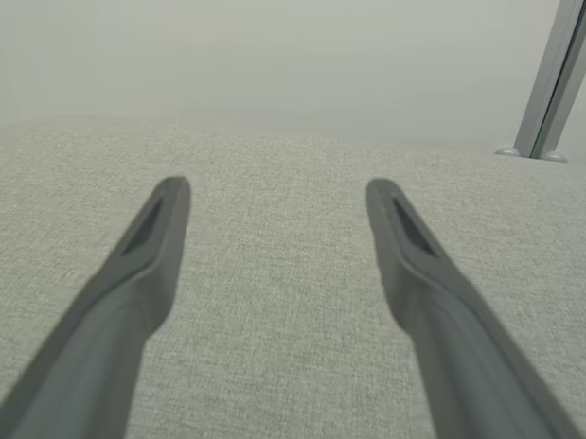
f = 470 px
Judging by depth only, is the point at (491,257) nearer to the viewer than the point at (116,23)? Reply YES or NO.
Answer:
YES
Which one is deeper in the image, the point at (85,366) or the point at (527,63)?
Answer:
point at (527,63)
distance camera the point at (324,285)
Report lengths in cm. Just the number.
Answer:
26.5
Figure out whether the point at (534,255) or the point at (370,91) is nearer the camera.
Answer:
point at (534,255)
